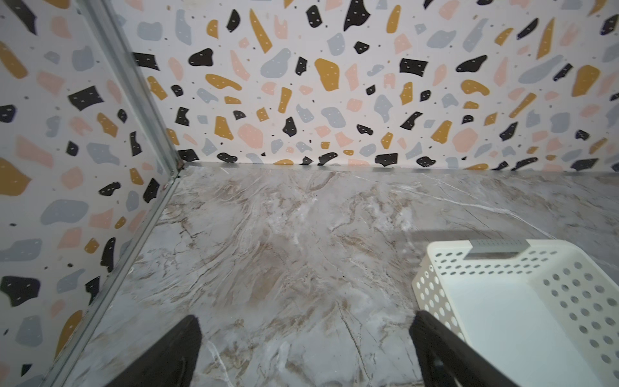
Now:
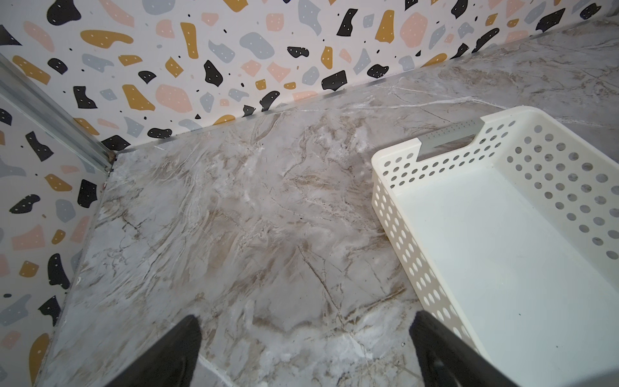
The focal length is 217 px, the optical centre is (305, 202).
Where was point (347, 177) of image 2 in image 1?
[390, 251]
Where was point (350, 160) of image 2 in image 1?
[394, 235]
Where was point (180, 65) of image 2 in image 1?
[268, 114]
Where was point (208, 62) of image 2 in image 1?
[290, 118]
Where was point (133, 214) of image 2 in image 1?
[191, 223]
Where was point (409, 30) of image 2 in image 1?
[461, 139]
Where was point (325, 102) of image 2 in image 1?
[376, 175]
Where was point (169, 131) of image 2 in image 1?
[235, 158]
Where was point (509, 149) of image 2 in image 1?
[547, 273]
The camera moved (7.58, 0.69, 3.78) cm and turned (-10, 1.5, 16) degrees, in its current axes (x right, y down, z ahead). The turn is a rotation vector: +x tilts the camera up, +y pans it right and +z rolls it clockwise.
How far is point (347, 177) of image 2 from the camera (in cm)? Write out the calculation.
In image 1: (390, 251)
Lens distortion: small
With the camera's turn undone = (390, 251) rotated by (10, -1.5, -16) degrees = (387, 189)
Shift in x = 387 − 347 = 40 px
Pixels from centre = 387 − 305 = 82 px
Depth = (focal length × move right − pixels from centre × move ahead) / shift = (217 × 7.58 − 82 × 3.78) / 40 = (1644.86 − 309.96) / 40 = 1334.9 / 40 = 33.4 cm
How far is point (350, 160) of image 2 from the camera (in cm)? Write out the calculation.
In image 1: (394, 235)
Lens distortion: small
With the camera's turn undone = (394, 235) rotated by (10, -1.5, -16) degrees = (388, 173)
Shift in x = 388 − 350 = 38 px
Pixels from centre = 388 − 305 = 83 px
Depth = (focal length × move right − pixels from centre × move ahead) / shift = (217 × 7.58 − 83 × 3.78) / 38 = (1644.86 − 313.74) / 38 = 1331.12 / 38 = 35.0 cm
